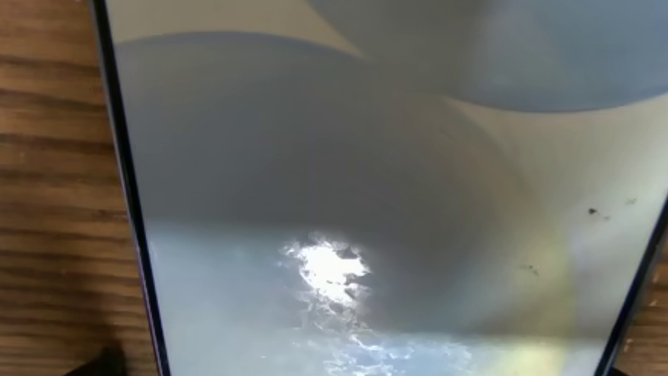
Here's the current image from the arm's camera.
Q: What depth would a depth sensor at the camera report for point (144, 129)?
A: Approx. 72 millimeters
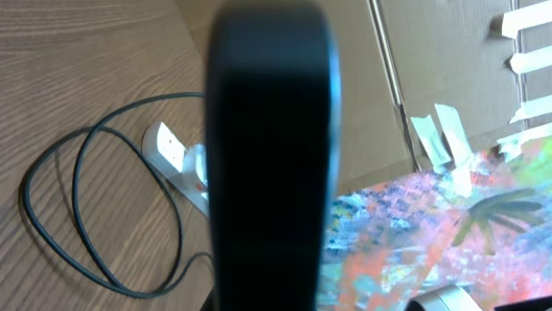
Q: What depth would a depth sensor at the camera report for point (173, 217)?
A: Approx. 453 millimeters
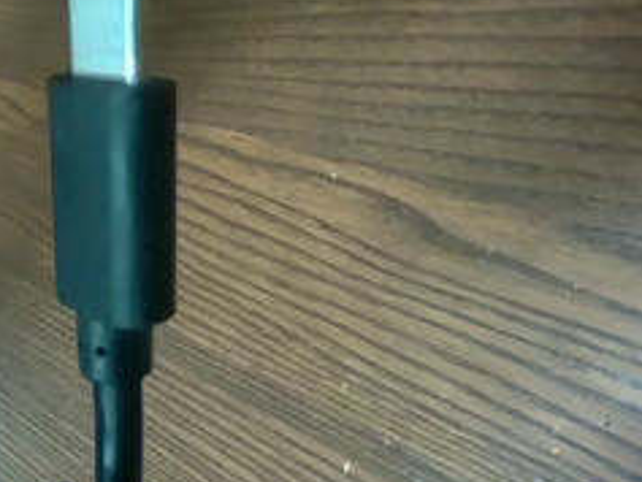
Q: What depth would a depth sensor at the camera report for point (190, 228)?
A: Approx. 310 millimeters
